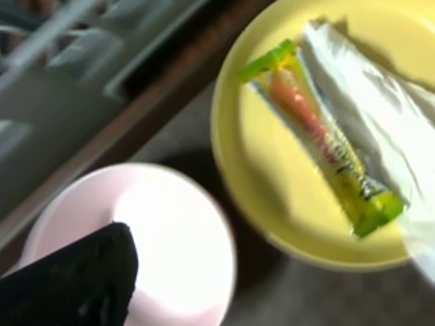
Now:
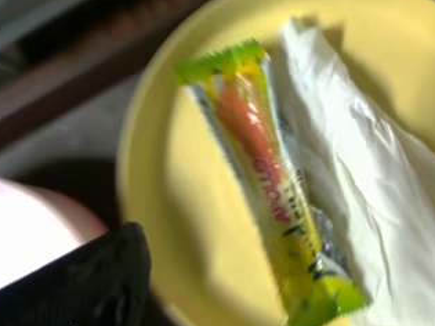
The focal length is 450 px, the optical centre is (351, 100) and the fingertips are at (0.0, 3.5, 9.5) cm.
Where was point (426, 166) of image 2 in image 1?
[426, 102]
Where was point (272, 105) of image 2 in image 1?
[310, 81]
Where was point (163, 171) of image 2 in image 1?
[242, 147]
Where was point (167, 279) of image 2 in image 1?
[263, 220]
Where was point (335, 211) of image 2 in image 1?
[369, 148]
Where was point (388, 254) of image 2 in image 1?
[413, 168]
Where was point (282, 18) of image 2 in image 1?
[302, 22]
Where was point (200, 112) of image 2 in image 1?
[261, 98]
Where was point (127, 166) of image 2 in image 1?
[219, 146]
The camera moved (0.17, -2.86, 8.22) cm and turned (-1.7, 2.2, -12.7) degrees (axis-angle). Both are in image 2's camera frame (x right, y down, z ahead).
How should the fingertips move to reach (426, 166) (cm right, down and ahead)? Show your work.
In image 1: (426, 102)
Lens distortion: small
Corrected for the turn = (426, 102) rotated by (1.7, -2.2, 12.7) degrees = (408, 103)
Shift in y = 103 − 166 = -63 px
Pixels from centre = 103 − 100 = 3 px
Depth = (focal length × move down − pixels from centre × move ahead) / shift = (450 × (-2.86) − 3 × 8.22) / (-63) = (-1287 − 24.66) / (-63) = -1311.66 / (-63) = 20.8 cm
Right of the camera = (x − centre x) × depth / focal length = (426 − 351) × 20.8 / 450 = 3.5 cm
Down from the camera = (y − centre y) × depth / focal length = (166 − 100) × 20.8 / 450 = 3.1 cm
From the fingertips = (right, down, depth) − fingertips = (3.5, 3.1, 20.8) − (0.0, 3.5, 9.5) = (3.5, -0.4, 11.3) cm
Between the fingers? no
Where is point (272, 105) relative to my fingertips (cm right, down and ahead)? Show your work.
In image 1: (310, 81)
Lens distortion: small
Corrected for the turn = (310, 81) rotated by (1.7, -2.2, 12.7) degrees = (299, 57)
Shift in y = 57 − 105 = -48 px
Pixels from centre = 57 − 100 = -43 px
Depth = (focal length × move down − pixels from centre × move ahead) / shift = (450 × (-2.86) − (-43) × 8.22) / (-48) = (-1287 − (-353.46)) / (-48) = -933.54 / (-48) = 19.4 cm
Right of the camera = (x − centre x) × depth / focal length = (272 − 351) × 19.4 / 450 = -3.4 cm
Down from the camera = (y − centre y) × depth / focal length = (105 − 100) × 19.4 / 450 = 0.2 cm
From the fingertips = (right, down, depth) − fingertips = (-3.4, 0.2, 19.4) − (0.0, 3.5, 9.5) = (-3.4, -3.3, 9.9) cm
Between the fingers? no
